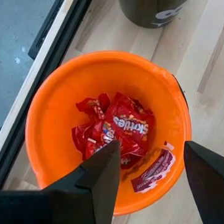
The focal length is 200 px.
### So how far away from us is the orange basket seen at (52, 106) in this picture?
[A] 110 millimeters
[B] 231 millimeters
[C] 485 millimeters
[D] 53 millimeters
[B] 231 millimeters

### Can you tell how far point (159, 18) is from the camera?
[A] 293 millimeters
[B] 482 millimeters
[A] 293 millimeters

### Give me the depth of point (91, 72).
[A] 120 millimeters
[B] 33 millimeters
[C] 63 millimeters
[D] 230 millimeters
[D] 230 millimeters

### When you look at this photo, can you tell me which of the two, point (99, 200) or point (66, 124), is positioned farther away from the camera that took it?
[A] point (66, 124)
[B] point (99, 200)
[A] point (66, 124)

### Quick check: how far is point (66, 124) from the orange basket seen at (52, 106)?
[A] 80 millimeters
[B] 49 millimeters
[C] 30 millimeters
[B] 49 millimeters

